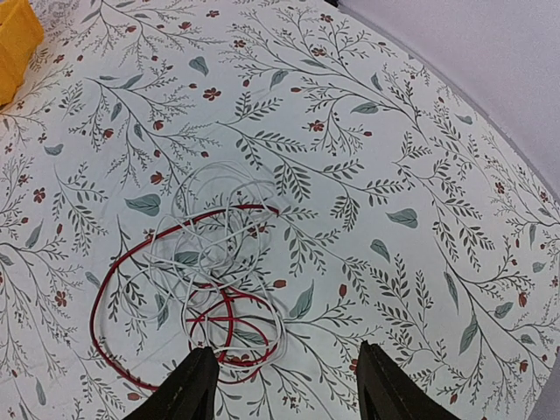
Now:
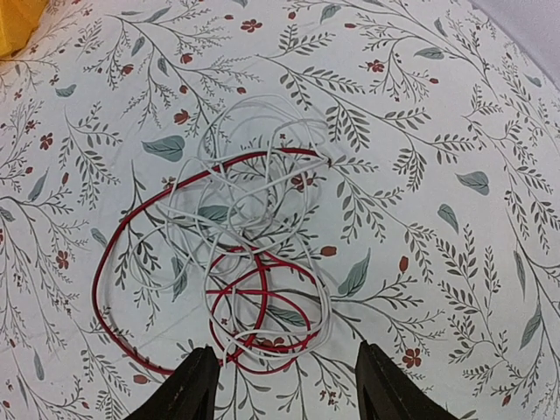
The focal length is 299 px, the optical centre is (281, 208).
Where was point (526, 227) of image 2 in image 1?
[455, 251]
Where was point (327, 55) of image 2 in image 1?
[275, 119]
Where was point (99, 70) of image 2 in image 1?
[83, 132]
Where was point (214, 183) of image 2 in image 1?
[186, 234]
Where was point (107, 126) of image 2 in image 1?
[94, 184]
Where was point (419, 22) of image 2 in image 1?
[357, 79]
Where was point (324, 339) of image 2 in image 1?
[280, 353]
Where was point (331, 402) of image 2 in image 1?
[292, 405]
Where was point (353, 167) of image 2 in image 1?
[296, 215]
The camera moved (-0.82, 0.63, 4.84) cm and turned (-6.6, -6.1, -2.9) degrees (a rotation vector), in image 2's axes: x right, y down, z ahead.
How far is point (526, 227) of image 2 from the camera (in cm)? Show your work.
Match in image 1: (455, 251)
Lens distortion: too large to triangulate
Depth ≈ 18.2 cm
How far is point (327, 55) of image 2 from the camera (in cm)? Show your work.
Match in image 1: (275, 119)
Lens distortion: too large to triangulate
Depth ≈ 20.9 cm
